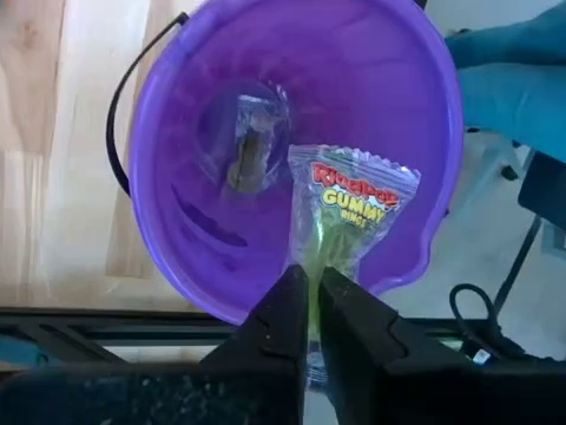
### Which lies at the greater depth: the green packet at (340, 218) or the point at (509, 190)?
The point at (509, 190).

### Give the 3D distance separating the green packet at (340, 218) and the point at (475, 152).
Just about 1601 mm.

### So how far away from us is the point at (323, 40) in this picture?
193 mm, roughly.

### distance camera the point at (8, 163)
239 mm, roughly.

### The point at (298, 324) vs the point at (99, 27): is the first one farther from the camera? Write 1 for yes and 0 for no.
0

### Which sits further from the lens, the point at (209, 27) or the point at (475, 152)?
the point at (475, 152)

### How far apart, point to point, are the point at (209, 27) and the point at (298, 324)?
The distance is about 107 mm.

